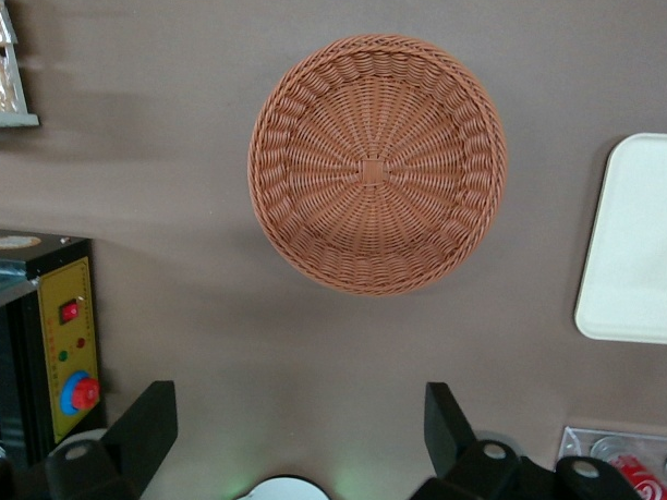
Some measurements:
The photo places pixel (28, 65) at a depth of 53.3 centimetres.
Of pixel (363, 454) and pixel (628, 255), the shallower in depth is pixel (628, 255).
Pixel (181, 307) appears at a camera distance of 60.3 centimetres.
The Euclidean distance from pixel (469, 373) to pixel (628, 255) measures 25.6 centimetres.
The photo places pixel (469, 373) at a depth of 59.4 centimetres.
